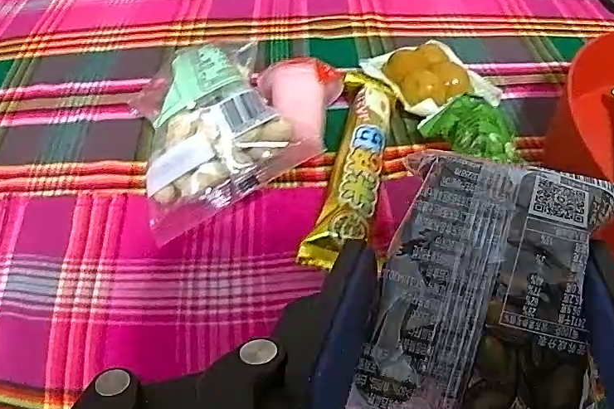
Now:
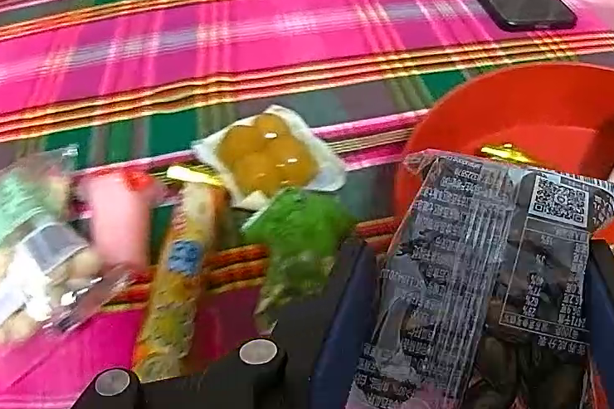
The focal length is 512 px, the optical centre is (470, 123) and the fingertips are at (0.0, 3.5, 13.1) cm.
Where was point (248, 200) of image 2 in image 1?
[418, 106]
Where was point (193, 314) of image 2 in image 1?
[377, 185]
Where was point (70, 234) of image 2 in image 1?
[265, 103]
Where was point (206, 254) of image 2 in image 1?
[383, 143]
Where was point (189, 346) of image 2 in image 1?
[373, 210]
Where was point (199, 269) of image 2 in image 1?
[381, 151]
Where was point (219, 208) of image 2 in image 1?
[392, 110]
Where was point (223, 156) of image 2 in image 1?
[389, 73]
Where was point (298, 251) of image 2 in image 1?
[487, 132]
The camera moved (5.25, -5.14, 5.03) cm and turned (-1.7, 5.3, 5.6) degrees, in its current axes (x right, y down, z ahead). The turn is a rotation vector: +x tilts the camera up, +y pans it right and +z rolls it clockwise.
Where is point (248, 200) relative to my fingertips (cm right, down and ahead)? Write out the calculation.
Same point in image 1: (418, 106)
Lens distortion: too large to triangulate
Estimated depth ≈ 23.1 cm
Right of the camera ≈ -10.8 cm
Down from the camera ≈ 3.8 cm
Offset = (right, down, depth) - fingertips = (-10.8, 3.8, 23.1) - (0.0, 3.5, 13.1) = (-10.8, 0.3, 10.0) cm
Would closing now pinch that exact spot? no
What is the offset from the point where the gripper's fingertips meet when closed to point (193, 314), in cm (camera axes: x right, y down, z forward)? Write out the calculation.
Same point in image 1: (377, 185)
Lens distortion: too large to triangulate
Estimated depth ≈ 17.7 cm
Right of the camera ≈ -11.4 cm
Down from the camera ≈ 7.9 cm
Offset = (right, down, depth) - fingertips = (-11.4, 7.9, 17.7) - (0.0, 3.5, 13.1) = (-11.4, 4.4, 4.6) cm
Would closing now pinch that exact spot? no
